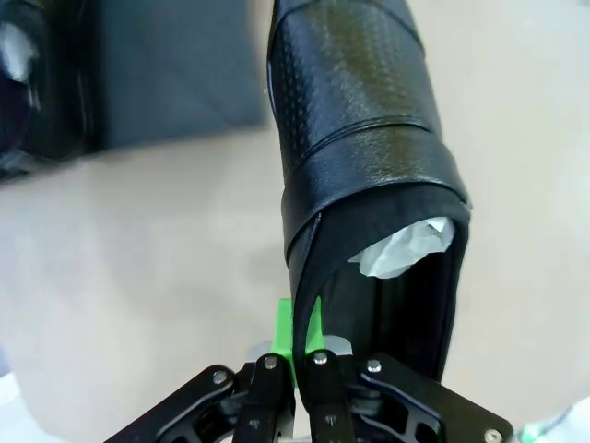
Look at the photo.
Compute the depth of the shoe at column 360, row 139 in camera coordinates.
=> 107 millimeters
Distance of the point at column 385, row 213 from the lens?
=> 98 millimeters
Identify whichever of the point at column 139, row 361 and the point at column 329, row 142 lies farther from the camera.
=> the point at column 139, row 361
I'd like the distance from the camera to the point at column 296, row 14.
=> 131 millimeters
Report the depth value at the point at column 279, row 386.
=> 92 millimeters
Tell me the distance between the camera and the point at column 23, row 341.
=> 346 millimeters
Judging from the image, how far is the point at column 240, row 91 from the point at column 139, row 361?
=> 312 millimeters
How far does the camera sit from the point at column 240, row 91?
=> 240 millimeters
